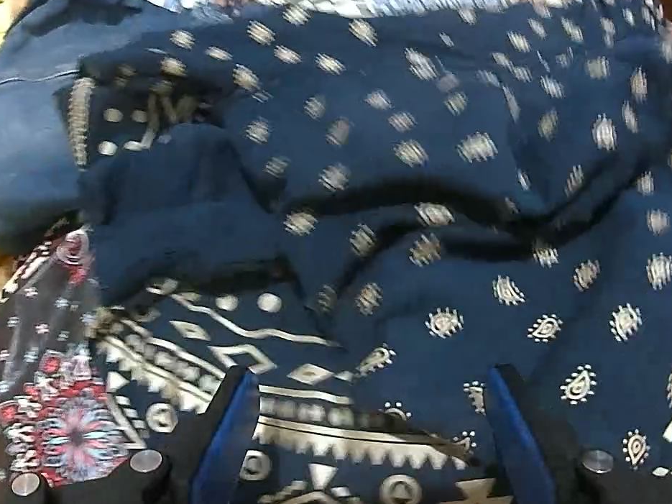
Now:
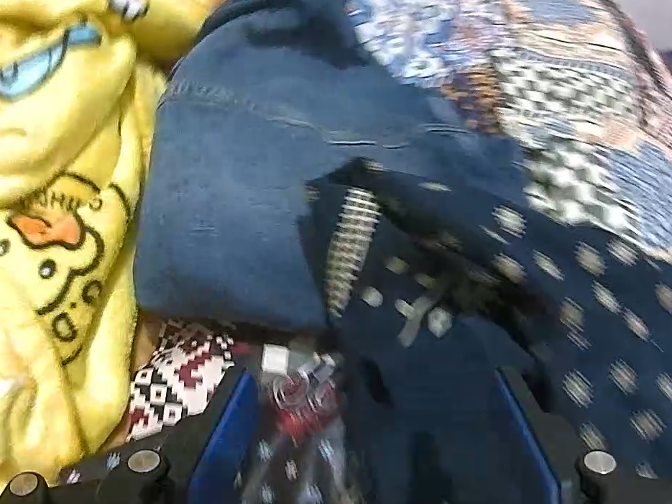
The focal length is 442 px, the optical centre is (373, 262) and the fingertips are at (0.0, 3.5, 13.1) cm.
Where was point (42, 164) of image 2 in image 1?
out of view
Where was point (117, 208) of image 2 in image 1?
out of view
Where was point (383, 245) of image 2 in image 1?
[98, 104]
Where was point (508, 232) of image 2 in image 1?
[183, 47]
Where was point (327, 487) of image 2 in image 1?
[93, 310]
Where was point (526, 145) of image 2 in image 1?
[275, 3]
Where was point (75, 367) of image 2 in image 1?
out of view
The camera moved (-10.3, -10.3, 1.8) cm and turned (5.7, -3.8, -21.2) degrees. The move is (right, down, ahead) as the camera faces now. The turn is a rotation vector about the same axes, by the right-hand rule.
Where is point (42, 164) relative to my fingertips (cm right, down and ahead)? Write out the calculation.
In image 1: out of view, so can't triangulate
Depth by eye ≈ 17.6 cm
Right of the camera ≈ -17.0 cm
Down from the camera ≈ -5.0 cm
From the fingertips = (right, down, depth) − fingertips = (-17.0, -5.0, 17.6) − (0.0, 3.5, 13.1) = (-17.0, -8.5, 4.5) cm
Between the fingers? no
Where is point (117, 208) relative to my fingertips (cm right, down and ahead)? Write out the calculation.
In image 1: out of view, so can't triangulate
Depth by eye ≈ 20.3 cm
Right of the camera ≈ -13.4 cm
Down from the camera ≈ -2.8 cm
From the fingertips = (right, down, depth) − fingertips = (-13.4, -2.8, 20.3) − (0.0, 3.5, 13.1) = (-13.4, -6.3, 7.2) cm
Between the fingers? no
